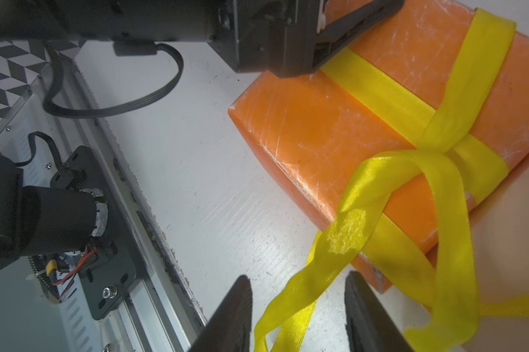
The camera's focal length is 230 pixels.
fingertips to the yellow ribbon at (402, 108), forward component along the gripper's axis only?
5.3 cm
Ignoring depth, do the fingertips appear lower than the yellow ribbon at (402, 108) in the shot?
yes
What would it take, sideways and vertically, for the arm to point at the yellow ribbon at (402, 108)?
5.6 cm right and 5.5 cm up
